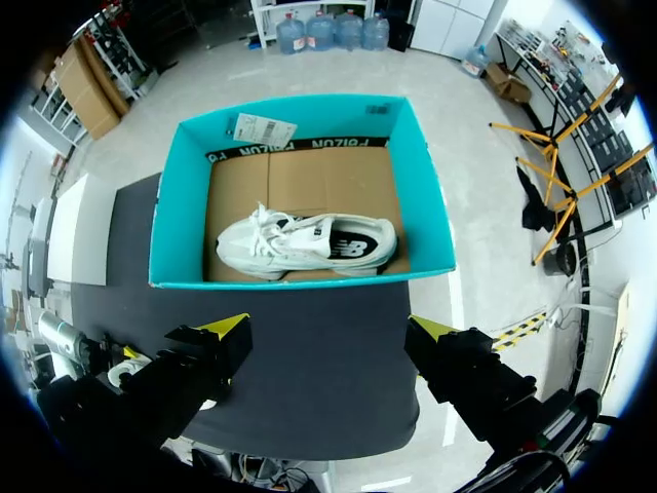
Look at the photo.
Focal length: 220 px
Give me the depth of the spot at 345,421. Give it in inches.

12.5 inches

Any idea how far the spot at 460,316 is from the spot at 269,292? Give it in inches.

47.4 inches

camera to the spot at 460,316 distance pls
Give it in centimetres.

109.3 centimetres

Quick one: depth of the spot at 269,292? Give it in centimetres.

37.3 centimetres

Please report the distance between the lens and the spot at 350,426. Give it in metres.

0.313 metres

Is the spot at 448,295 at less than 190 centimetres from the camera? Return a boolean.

True

